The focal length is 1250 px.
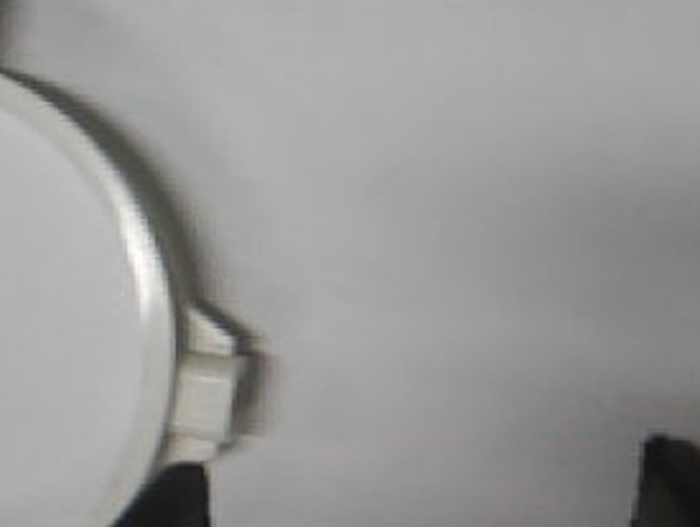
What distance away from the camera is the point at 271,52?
0.263m

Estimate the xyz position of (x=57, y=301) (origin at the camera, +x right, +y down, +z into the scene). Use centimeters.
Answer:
(-6.2, 0.8, 26.9)

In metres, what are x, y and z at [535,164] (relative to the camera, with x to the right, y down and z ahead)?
(0.039, -0.021, 0.257)

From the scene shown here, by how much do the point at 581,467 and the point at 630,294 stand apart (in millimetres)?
37

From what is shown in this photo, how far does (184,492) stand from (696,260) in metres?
0.170

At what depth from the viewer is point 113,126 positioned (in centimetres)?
26.7

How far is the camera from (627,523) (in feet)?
0.842

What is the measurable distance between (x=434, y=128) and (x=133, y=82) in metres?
0.064

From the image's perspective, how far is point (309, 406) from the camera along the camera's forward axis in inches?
10.38

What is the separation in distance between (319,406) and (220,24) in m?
0.083

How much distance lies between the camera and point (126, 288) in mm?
268

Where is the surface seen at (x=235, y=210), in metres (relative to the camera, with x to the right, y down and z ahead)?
(-0.024, -0.011, 0.264)

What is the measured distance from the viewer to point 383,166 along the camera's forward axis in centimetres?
26.1

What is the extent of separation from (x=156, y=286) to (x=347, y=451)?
0.171 feet

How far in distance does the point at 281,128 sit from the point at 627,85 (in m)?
0.073

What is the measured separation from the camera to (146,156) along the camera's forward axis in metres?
0.266

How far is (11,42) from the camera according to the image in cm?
26.9

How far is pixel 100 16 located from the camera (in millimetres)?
267
